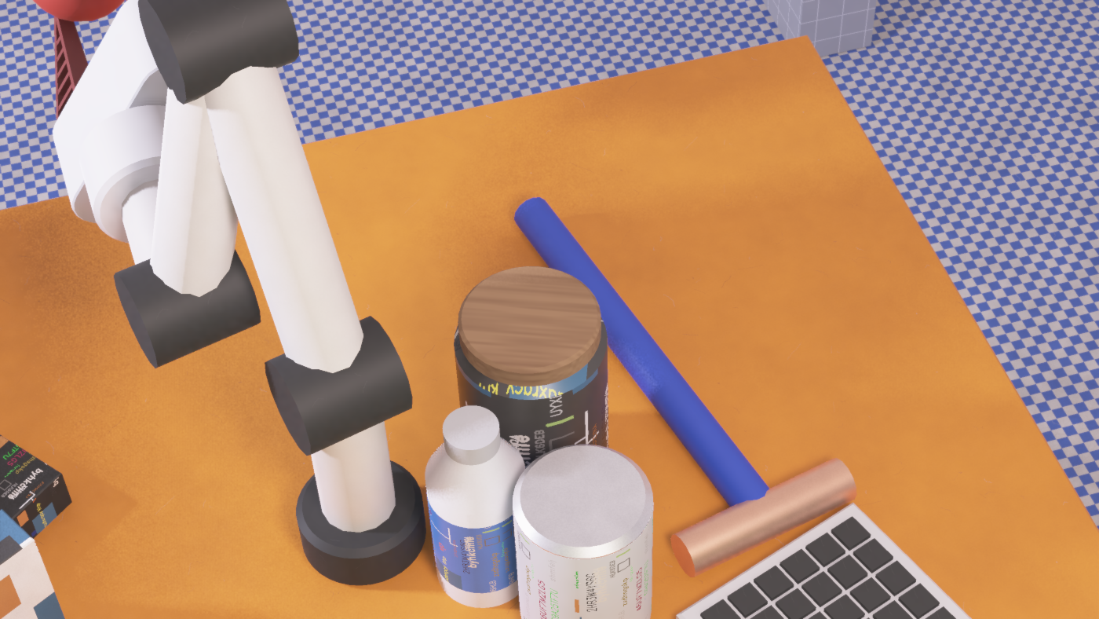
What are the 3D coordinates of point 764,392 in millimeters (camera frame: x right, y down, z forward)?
(133, 51, 1203)

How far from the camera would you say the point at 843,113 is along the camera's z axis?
4.494 ft

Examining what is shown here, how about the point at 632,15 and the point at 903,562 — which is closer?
the point at 903,562

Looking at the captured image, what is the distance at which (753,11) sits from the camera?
2.610 m

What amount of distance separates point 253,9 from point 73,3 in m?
0.289

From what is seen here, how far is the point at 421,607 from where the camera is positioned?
1.105 metres

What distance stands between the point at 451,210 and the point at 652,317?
0.166 metres

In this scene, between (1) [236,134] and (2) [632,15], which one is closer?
(1) [236,134]

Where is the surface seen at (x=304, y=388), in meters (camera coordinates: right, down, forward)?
(-0.127, 0.041, 1.003)

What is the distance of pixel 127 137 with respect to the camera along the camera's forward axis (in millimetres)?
1066

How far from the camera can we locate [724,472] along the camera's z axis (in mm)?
1134

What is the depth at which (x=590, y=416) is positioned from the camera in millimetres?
1083

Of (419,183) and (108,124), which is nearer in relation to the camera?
(108,124)

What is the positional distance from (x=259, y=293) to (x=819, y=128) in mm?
406

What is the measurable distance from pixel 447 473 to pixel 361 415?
57 mm

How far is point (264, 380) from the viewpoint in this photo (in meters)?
1.221

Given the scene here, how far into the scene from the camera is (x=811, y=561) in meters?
1.098
